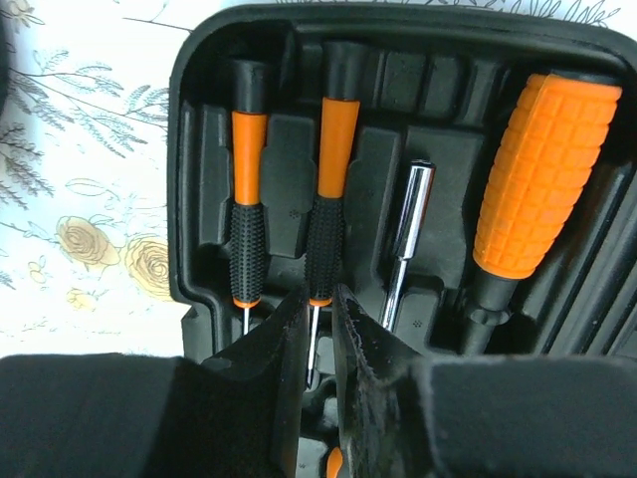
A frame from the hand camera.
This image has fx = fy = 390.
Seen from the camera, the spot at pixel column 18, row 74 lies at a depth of 6.2 inches.
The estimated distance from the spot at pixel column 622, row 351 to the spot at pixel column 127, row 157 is 8.3 inches.
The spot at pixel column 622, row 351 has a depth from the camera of 5.6 inches.
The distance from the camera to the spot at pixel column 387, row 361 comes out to 3.0 inches.
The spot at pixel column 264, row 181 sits 5.3 inches from the camera.
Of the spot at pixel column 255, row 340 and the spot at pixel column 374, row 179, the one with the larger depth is the spot at pixel column 374, row 179.
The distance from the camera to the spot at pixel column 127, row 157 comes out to 6.6 inches.
